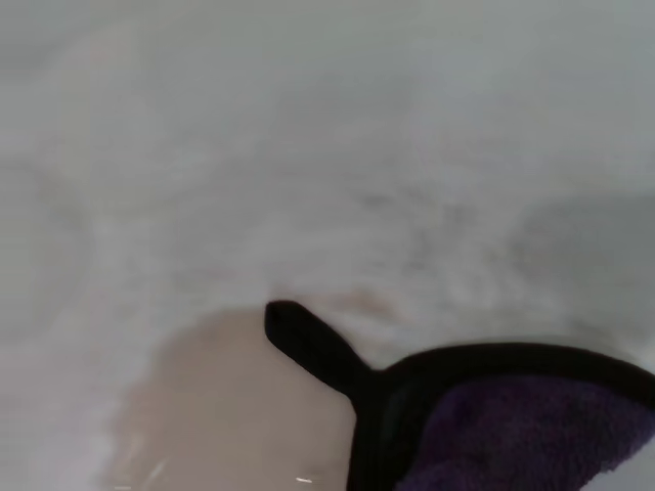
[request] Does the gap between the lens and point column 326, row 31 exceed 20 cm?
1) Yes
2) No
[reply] 1
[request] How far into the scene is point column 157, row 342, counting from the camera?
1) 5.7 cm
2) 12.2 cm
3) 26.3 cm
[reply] 3
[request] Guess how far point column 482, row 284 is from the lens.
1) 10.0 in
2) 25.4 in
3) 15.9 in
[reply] 1
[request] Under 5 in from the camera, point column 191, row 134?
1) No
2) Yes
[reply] 1
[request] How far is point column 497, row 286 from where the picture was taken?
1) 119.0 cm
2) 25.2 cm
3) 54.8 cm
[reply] 2
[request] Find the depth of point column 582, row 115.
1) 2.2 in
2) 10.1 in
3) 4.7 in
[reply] 2
